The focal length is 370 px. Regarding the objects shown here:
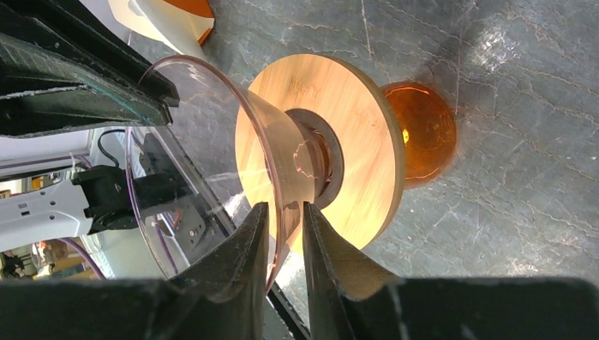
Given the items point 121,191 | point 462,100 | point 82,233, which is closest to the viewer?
point 462,100

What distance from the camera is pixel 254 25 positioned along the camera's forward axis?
1.361 feet

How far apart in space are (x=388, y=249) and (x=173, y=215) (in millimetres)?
222

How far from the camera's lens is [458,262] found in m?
0.31

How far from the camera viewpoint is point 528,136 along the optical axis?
26.1cm

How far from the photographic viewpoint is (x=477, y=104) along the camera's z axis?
0.914 ft

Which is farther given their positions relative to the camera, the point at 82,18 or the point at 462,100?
the point at 462,100

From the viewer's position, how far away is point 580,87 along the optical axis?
0.24 meters

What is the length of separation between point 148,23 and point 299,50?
0.17 metres

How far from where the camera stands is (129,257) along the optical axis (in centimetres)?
79.3

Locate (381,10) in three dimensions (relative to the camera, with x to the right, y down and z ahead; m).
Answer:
(0.070, -0.135, 0.314)

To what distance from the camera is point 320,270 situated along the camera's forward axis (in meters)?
0.08

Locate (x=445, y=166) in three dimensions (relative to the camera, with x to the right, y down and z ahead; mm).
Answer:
(119, -3, 304)

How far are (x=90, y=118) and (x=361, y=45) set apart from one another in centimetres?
23.9

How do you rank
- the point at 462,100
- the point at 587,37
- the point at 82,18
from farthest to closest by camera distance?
the point at 462,100, the point at 587,37, the point at 82,18

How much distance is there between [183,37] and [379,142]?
1.098ft

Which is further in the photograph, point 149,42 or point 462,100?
point 149,42

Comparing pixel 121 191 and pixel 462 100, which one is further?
pixel 121 191

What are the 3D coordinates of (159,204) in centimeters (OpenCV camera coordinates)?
(-7.8, 1.9, 20.5)

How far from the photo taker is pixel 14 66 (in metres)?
0.15

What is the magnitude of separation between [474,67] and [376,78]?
8.2 centimetres

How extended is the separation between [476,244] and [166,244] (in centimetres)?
23.8

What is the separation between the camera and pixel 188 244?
20.2 cm
